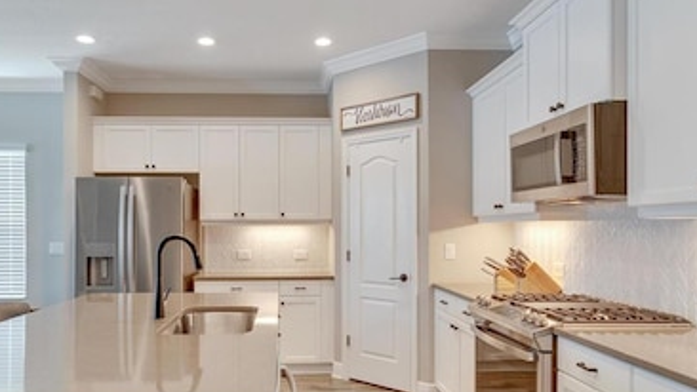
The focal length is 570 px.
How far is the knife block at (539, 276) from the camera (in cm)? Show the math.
Edges: (520, 286), (561, 286)
True size ≈ 24.4 cm
Size in the image = 561 − 520 = 41 px
Depth = focal length × true size ÷ size in the image = 570 × 24.4 ÷ 41 = 339.2 cm
